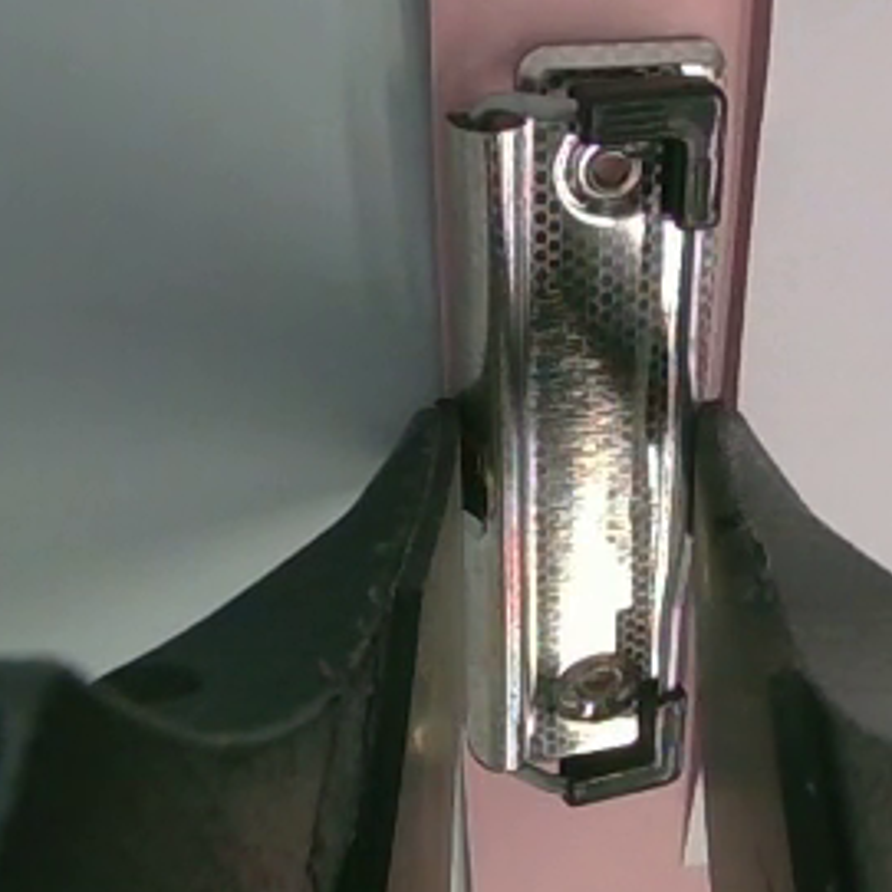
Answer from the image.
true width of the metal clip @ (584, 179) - 2.5 centimeters
